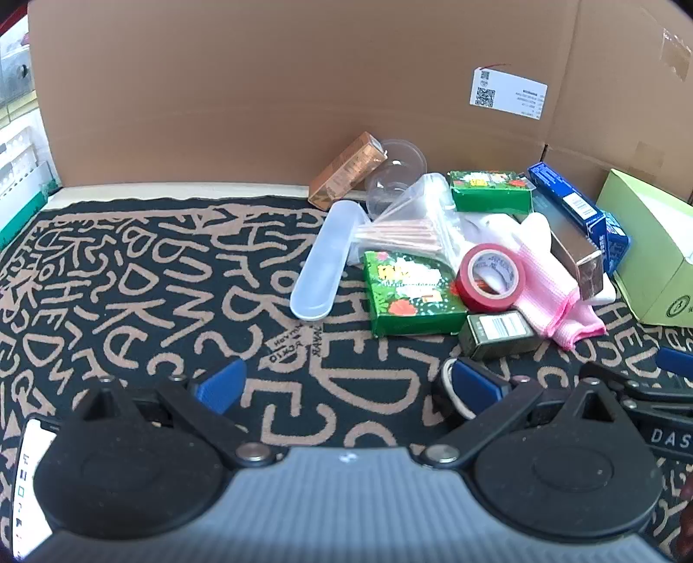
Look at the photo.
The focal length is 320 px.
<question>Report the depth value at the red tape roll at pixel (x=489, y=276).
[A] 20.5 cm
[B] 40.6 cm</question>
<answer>[A] 20.5 cm</answer>
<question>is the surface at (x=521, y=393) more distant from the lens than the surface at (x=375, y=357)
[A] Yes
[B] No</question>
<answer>[B] No</answer>
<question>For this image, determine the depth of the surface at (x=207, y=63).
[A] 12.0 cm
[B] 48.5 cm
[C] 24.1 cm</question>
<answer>[C] 24.1 cm</answer>
